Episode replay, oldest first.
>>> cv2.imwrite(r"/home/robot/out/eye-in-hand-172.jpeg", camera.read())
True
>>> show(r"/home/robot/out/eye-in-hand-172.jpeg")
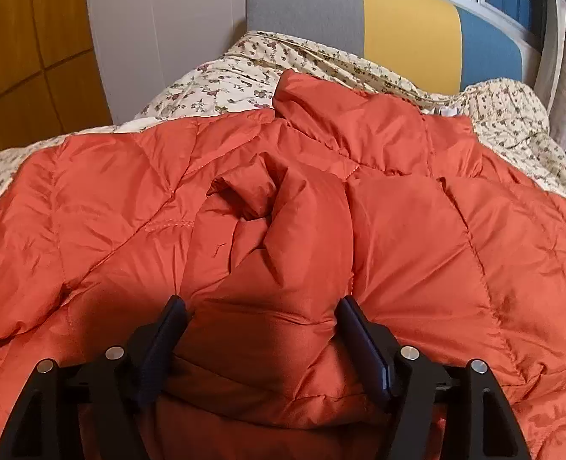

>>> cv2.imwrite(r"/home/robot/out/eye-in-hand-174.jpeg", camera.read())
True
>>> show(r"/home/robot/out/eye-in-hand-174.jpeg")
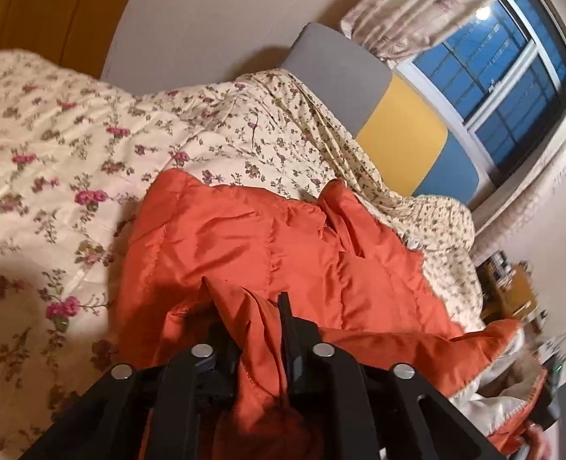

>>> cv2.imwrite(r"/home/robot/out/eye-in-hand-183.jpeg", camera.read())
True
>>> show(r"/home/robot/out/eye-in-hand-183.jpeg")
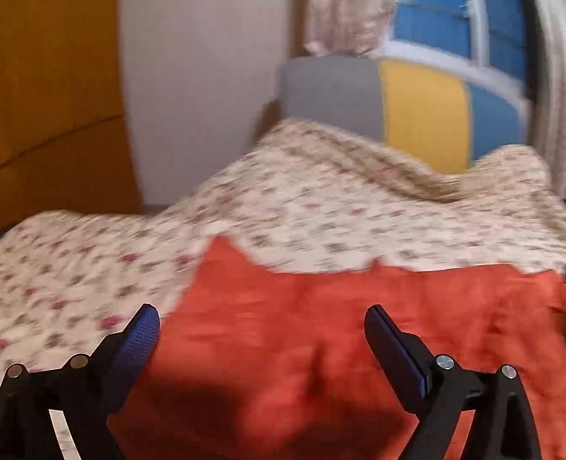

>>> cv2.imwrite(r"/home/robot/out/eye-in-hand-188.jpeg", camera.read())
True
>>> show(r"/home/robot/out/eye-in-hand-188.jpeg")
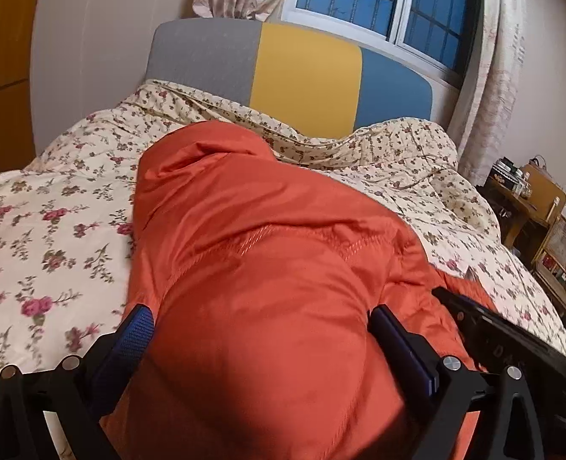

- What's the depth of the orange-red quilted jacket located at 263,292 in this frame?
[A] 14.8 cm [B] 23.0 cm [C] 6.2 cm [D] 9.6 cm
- D
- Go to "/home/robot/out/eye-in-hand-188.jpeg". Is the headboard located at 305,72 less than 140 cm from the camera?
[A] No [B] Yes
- B
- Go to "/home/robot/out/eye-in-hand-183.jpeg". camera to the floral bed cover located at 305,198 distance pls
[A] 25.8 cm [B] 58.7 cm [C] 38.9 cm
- B
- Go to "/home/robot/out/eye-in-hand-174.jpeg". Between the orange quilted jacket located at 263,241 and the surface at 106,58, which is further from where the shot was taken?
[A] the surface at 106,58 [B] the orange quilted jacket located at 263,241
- A
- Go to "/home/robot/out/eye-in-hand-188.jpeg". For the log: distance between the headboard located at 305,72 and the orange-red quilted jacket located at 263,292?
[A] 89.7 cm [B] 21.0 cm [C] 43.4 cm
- A
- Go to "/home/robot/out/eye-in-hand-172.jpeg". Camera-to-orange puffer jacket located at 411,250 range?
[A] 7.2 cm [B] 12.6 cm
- B
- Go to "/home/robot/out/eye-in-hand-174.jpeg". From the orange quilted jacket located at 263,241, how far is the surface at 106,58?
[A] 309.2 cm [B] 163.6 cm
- B
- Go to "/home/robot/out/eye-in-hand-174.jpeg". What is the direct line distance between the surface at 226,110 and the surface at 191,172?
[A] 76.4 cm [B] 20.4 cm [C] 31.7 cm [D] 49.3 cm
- C
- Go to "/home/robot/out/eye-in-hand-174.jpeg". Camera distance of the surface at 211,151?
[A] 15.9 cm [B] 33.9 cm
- B
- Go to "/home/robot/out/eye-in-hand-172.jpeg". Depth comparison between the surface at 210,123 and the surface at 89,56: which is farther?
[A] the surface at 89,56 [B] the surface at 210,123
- A
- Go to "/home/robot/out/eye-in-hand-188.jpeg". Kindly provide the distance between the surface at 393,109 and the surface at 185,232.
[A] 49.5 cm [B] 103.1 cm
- B
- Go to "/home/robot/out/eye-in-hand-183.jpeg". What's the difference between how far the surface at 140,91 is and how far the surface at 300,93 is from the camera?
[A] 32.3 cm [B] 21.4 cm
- A
